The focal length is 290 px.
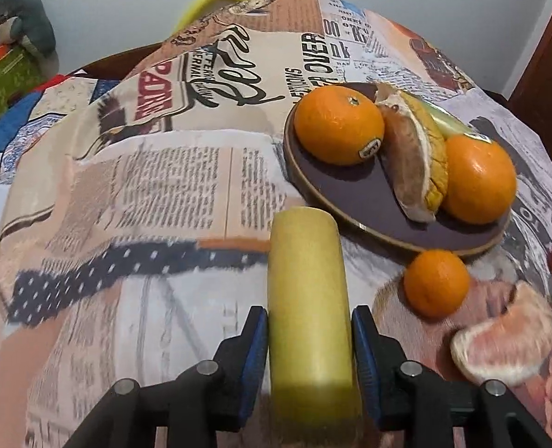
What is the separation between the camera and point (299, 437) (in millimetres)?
82

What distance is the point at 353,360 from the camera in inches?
4.00

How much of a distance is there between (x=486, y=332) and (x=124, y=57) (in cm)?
94.4

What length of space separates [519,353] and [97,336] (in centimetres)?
21.4

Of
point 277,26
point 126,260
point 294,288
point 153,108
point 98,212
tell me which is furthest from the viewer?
point 277,26

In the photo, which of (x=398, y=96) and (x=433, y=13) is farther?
(x=433, y=13)

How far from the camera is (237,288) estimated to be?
13.9 cm

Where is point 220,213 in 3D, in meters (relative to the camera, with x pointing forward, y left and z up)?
(0.168, 0.033, 0.006)

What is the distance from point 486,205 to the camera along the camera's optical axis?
14.9 centimetres

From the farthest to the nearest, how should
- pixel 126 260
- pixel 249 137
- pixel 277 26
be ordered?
pixel 277 26 > pixel 249 137 > pixel 126 260

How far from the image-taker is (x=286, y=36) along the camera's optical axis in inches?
15.96

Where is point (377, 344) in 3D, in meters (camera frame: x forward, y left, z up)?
(0.086, -0.034, -0.041)

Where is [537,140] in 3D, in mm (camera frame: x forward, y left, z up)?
(297, -407, 146)

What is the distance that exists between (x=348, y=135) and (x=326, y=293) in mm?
105

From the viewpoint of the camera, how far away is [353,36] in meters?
0.44

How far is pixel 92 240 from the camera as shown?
157mm

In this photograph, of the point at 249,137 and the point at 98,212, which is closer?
the point at 98,212

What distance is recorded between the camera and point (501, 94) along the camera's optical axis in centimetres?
162.4

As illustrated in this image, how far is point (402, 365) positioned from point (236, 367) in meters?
0.05

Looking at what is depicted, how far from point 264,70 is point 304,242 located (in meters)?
0.31

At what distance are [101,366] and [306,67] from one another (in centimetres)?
41.3

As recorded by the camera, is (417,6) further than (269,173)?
Yes

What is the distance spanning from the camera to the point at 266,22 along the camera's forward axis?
0.42 m
